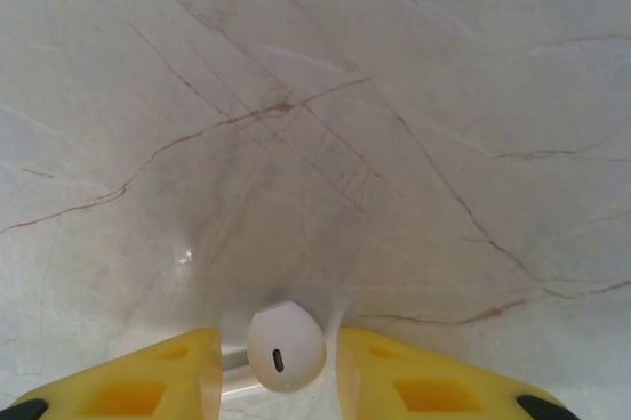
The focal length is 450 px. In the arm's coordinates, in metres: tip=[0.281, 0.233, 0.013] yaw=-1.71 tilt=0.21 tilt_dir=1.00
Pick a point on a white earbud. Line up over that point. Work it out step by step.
White earbud: pixel (284, 346)
Spot straight below the gripper: (277, 351)
Gap right in the picture ≈ 0.002 m
Gap up in the picture ≈ 0.004 m
Picture right, in the arm's axes = (cos(yaw), sin(yaw)) = (cos(-1.71), sin(-1.71)) = (-0.139, -0.990)
Picture up, in the arm's axes = (-sin(yaw), cos(yaw)) = (0.990, -0.139)
Move = gap right × picture right + gap up × picture up = 0.002 × (-0.139, -0.990) + 0.004 × (0.990, -0.139) = (0.004, -0.003) m
Target = tip + move = (0.281, 0.233) + (0.004, -0.003) = (0.285, 0.230) m
Length of the move = √(0.004² + (-0.003)²) = 0.005 m
Lined up to begin with (within 0.02 m)? 0.005 < 0.02, so yes
